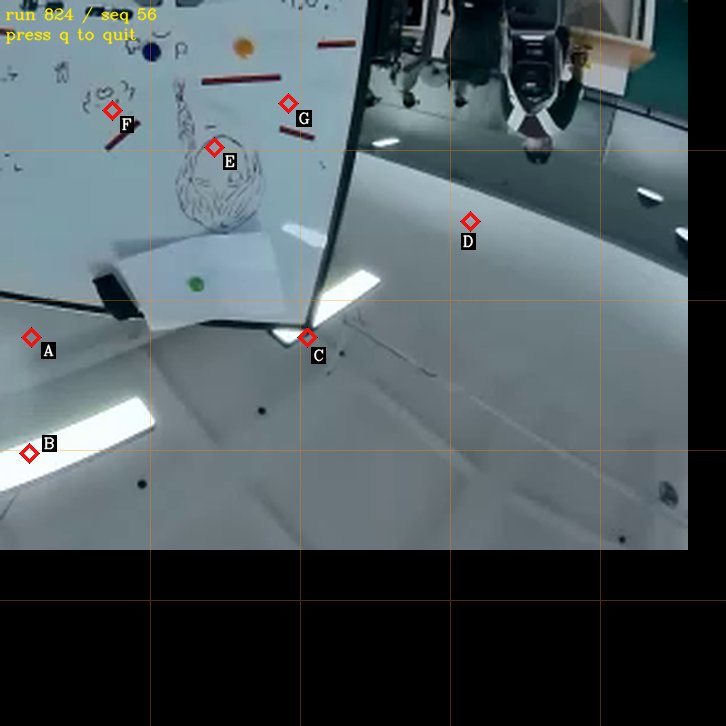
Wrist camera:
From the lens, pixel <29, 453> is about 117.7 centimetres away.
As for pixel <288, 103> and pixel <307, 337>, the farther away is pixel <307, 337>.
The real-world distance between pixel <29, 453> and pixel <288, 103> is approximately 179.9 centimetres.
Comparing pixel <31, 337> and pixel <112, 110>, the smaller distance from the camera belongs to pixel <112, 110>.
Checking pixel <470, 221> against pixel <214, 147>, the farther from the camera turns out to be pixel <470, 221>.
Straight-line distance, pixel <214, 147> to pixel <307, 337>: 319.7 centimetres.
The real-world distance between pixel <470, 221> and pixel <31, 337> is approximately 452.2 centimetres.
